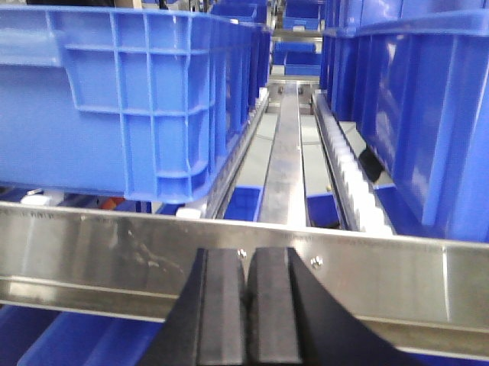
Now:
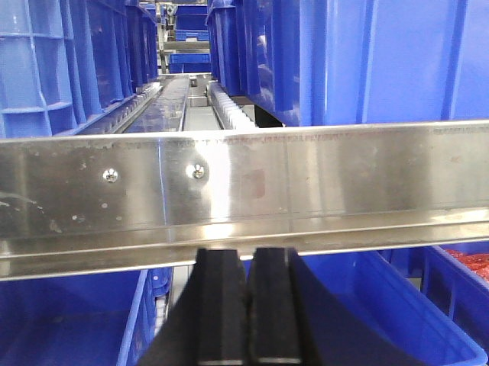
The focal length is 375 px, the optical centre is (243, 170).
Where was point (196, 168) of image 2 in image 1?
[316, 260]
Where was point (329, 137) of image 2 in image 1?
[455, 252]
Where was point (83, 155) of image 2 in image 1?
[220, 237]
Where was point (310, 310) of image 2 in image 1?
on the gripper
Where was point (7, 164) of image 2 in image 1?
[159, 232]
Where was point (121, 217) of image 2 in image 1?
hidden
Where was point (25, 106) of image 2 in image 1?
[173, 171]
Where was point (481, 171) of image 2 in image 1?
out of view
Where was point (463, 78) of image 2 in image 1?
out of view
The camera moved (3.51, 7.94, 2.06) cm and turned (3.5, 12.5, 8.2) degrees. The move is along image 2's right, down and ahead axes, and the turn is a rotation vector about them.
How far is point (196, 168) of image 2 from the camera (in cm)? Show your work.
Same point in image 1: (316, 260)
Lens distortion: small
Without the rotation = (316, 260) rotated by (-3.5, -12.5, -8.2) degrees = (248, 277)
Shift in y = 277 - 168 = 109 px
Pixels from centre = 277 - 170 = 107 px
Depth = (focal length × move down - pixels from centre × move ahead) / shift = (375 × 7.94 - 107 × 2.06) / 109 = (2977.5 - 220.42) / 109 = 2757.08 / 109 = 25.3 cm
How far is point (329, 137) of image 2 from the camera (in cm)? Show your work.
Same point in image 1: (455, 252)
Lens distortion: small
Without the rotation = (455, 252) rotated by (-3.5, -12.5, -8.2) degrees = (369, 244)
Shift in y = 244 - 137 = 107 px
Pixels from centre = 244 - 170 = 74 px
Depth = (focal length × move down - pixels from centre × move ahead) / shift = (375 × 7.94 - 74 × 2.06) / 107 = (2977.5 - 152.44) / 107 = 2825.06 / 107 = 26.4 cm
